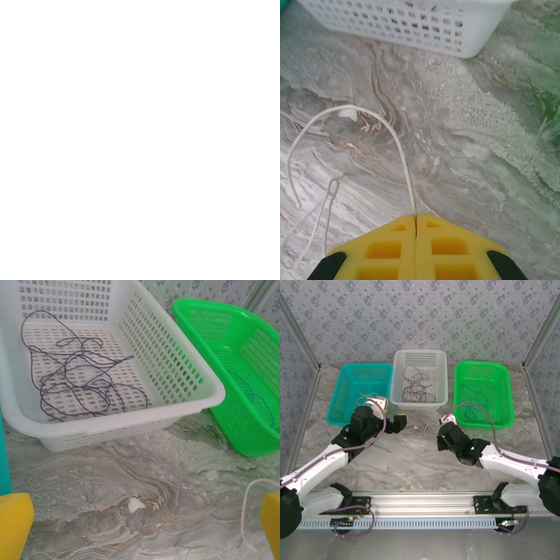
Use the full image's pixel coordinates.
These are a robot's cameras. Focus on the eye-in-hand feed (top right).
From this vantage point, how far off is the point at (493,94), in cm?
23.3 cm
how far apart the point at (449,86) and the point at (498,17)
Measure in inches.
3.1 in
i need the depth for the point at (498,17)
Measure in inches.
7.2 in
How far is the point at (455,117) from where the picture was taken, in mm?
226 mm
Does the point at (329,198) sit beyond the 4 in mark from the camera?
Yes
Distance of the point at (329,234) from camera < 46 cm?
Yes
